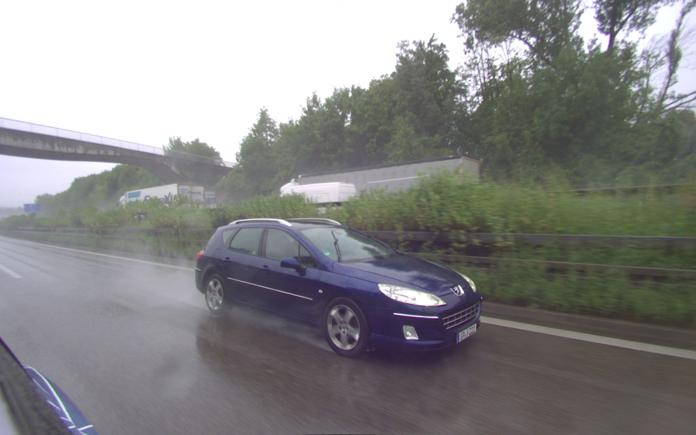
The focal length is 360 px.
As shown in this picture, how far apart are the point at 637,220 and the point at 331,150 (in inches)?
1443

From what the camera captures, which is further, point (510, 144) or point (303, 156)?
point (303, 156)

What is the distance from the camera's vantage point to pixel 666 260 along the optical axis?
5.09 m

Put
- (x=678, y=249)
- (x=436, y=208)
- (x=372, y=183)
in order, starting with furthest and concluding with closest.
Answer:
(x=372, y=183)
(x=436, y=208)
(x=678, y=249)

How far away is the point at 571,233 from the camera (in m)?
6.04

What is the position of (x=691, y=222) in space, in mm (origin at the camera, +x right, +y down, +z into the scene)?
(5344, 83, 5534)

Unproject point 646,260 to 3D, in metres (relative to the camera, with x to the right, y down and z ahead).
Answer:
(4.27, 0.60, 5.09)

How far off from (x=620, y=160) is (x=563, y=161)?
159 inches

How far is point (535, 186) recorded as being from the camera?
7.37 metres

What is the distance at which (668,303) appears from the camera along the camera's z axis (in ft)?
15.4

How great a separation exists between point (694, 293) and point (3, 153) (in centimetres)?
5389

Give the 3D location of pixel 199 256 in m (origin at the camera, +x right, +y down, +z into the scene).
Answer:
(-2.20, 0.59, 5.54)

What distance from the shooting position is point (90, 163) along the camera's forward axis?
48567mm

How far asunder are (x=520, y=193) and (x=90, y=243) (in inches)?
876

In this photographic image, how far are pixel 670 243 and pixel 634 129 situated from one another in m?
27.5

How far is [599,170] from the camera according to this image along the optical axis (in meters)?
25.2

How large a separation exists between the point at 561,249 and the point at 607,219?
3.26 ft

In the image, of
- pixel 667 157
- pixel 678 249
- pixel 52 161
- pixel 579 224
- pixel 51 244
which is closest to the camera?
pixel 678 249

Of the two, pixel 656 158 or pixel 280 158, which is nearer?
pixel 656 158

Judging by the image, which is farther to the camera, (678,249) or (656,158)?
(656,158)

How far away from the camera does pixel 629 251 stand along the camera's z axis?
5.26 meters

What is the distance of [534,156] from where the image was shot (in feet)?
92.3

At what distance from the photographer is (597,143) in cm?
2595
